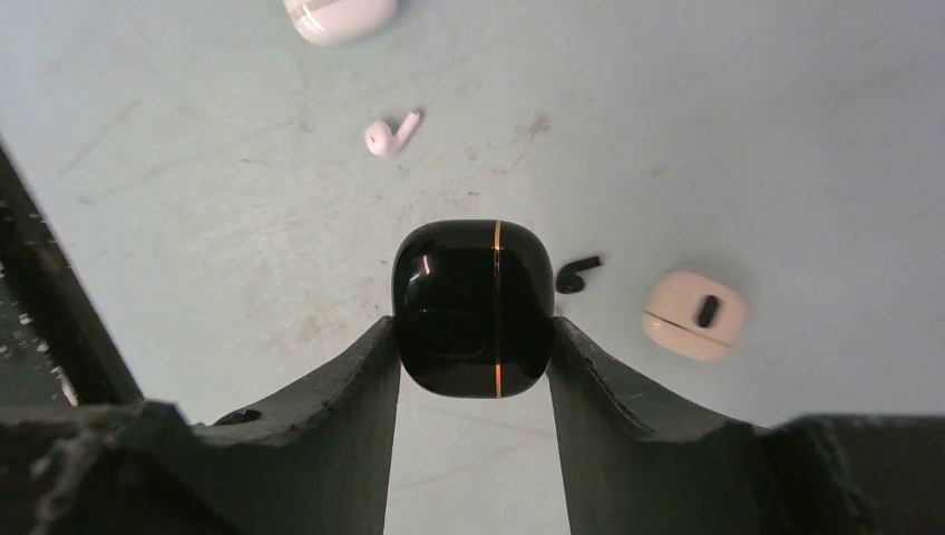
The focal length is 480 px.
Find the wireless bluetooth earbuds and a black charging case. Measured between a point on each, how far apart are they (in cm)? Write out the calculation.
Wireless bluetooth earbuds: pixel (381, 139), depth ≈ 24.6 cm
Black charging case: pixel (474, 309), depth ≈ 12.6 cm
Offset across the image ≈ 9.0 cm
Depth offset = 24.6 − 12.6 = 12.0 cm
Straight-line distance = √(offset across the image² + depth offset²) = √(9.0² + 12.0²) = 15.0 cm
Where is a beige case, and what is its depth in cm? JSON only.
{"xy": [693, 314], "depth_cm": 26.0}
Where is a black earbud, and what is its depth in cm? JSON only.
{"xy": [572, 270], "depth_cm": 27.1}
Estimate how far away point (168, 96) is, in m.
0.248
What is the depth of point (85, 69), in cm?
24.3
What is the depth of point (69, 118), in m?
0.247
